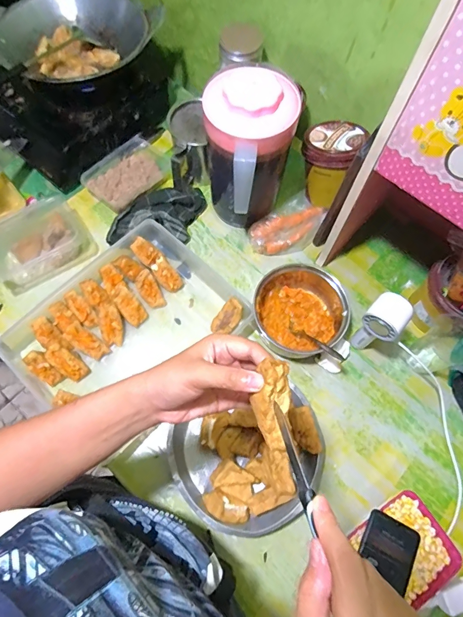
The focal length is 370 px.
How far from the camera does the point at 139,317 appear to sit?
27.23 inches

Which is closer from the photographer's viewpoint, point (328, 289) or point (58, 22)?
point (328, 289)

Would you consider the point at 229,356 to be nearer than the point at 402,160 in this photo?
Yes

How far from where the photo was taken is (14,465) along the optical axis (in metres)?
0.319

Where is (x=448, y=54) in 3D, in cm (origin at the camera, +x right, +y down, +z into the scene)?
(20.5, -24.0, 35.1)

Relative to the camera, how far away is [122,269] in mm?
691

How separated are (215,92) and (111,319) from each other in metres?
0.413

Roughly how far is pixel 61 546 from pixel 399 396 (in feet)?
1.978

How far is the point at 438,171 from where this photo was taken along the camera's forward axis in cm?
44.0

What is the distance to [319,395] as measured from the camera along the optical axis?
661mm

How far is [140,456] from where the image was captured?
23.95 inches

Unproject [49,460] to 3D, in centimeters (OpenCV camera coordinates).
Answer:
(-15.9, 13.3, 32.4)

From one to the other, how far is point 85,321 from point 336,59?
0.717m

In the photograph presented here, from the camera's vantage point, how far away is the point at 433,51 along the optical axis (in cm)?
35.7

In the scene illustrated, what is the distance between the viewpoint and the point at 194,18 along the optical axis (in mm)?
916

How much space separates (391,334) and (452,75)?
0.337 meters

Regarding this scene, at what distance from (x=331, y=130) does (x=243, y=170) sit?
10.73 inches

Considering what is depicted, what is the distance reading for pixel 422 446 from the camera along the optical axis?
2.090ft

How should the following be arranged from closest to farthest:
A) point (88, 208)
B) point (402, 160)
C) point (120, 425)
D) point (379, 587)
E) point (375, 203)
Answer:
1. point (379, 587)
2. point (120, 425)
3. point (402, 160)
4. point (375, 203)
5. point (88, 208)

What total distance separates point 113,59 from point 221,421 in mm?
841

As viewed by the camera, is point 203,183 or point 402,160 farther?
point 203,183

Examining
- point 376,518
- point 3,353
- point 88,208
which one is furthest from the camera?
point 88,208

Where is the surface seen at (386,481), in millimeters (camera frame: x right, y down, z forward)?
(255, 285, 610)
